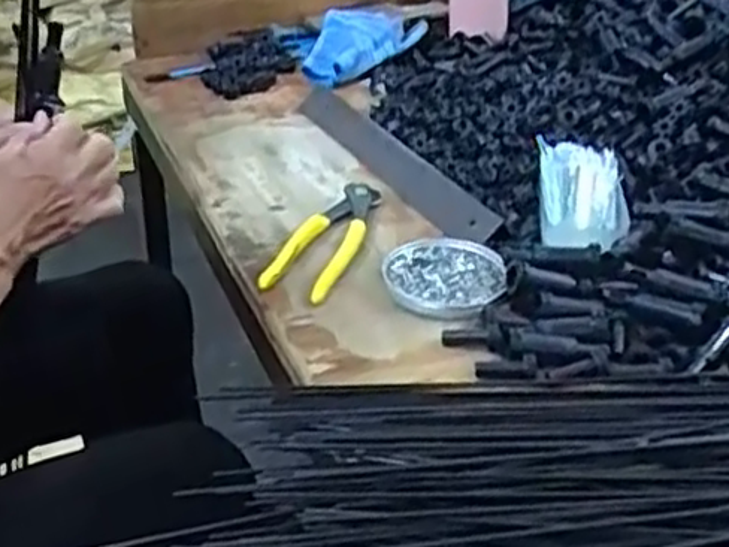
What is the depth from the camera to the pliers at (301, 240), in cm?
74.8
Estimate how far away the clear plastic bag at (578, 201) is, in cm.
74.7
